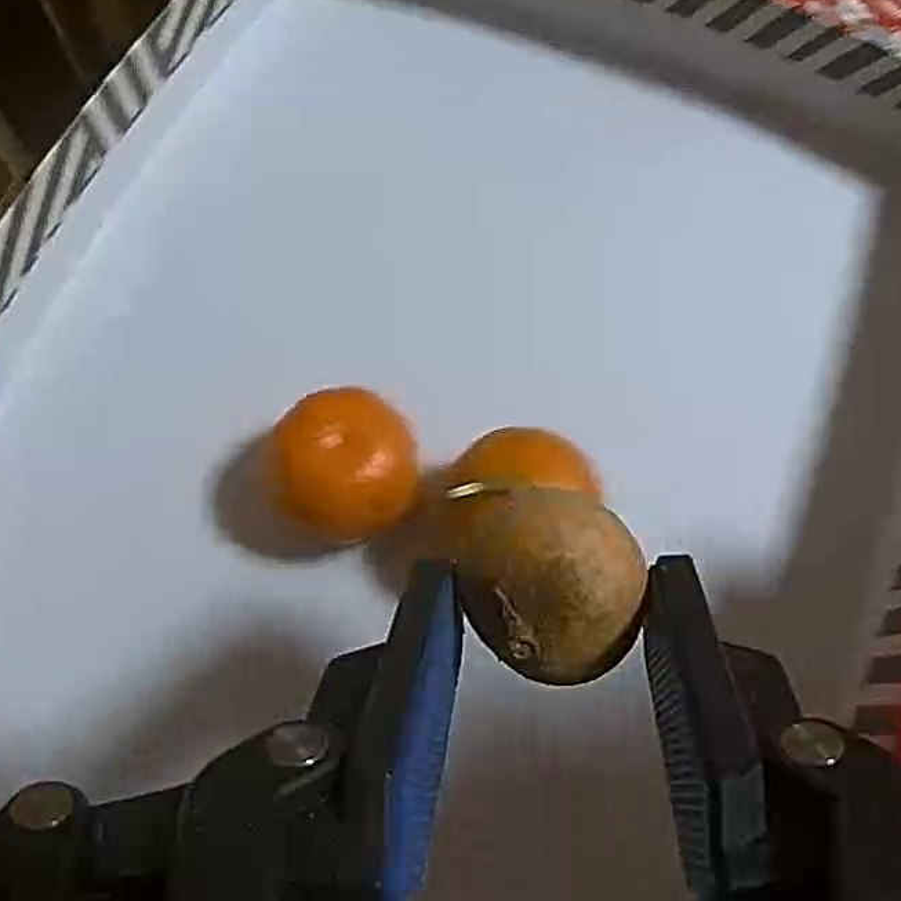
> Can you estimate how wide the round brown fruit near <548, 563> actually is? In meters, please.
0.025 m
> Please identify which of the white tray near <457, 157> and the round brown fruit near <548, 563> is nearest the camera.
the round brown fruit
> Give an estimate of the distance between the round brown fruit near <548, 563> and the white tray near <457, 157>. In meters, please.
0.147 m
